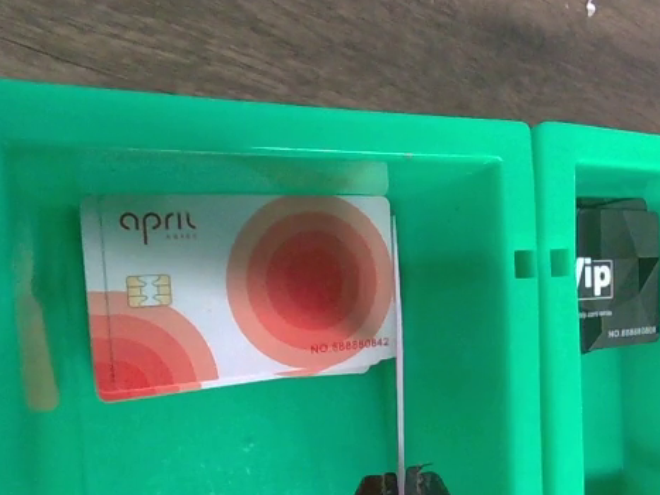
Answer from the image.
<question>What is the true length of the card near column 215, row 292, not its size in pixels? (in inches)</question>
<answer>about 3 inches</answer>
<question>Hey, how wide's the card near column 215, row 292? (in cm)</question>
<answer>about 6 centimeters</answer>
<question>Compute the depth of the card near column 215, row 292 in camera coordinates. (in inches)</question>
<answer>about 6 inches</answer>
